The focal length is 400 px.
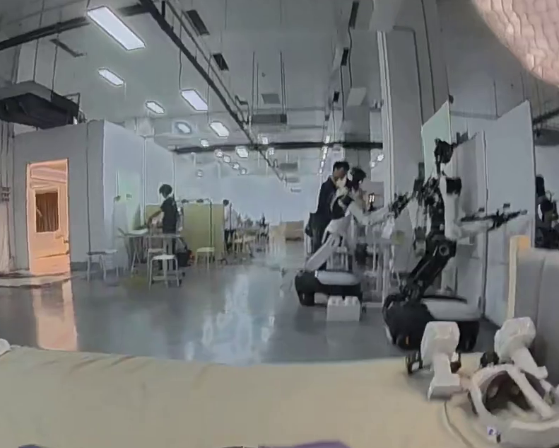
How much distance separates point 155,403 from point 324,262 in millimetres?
3515

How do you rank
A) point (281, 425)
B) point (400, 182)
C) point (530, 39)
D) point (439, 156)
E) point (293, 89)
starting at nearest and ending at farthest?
1. point (281, 425)
2. point (530, 39)
3. point (439, 156)
4. point (400, 182)
5. point (293, 89)

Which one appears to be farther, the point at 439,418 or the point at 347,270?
the point at 347,270

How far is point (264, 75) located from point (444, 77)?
393.9cm

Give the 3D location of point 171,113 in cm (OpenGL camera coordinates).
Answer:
(-215.0, 227.9, -781.4)

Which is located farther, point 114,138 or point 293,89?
point 293,89

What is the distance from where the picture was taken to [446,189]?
101.20 inches

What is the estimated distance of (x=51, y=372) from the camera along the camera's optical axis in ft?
3.310

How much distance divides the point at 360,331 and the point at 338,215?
1506 millimetres

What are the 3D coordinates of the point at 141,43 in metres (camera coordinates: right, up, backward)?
(-1.752, 2.424, -4.795)

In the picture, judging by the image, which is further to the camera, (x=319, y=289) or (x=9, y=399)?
(x=319, y=289)

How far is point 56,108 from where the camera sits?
6488mm

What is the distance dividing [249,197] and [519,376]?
7.034 metres

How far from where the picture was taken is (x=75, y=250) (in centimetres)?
688.2

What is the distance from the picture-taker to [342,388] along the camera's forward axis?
97.1cm

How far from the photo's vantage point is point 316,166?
7.727 metres

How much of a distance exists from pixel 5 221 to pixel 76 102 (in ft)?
9.130

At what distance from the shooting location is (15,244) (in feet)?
22.515

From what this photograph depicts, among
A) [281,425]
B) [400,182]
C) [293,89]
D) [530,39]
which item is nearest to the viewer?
[281,425]

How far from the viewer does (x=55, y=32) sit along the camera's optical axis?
15.019ft

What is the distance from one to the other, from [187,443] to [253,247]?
6.577 m

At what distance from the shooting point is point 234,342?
3.005 meters

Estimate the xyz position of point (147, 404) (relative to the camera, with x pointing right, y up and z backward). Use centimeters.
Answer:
(-31.3, -42.5, -85.1)
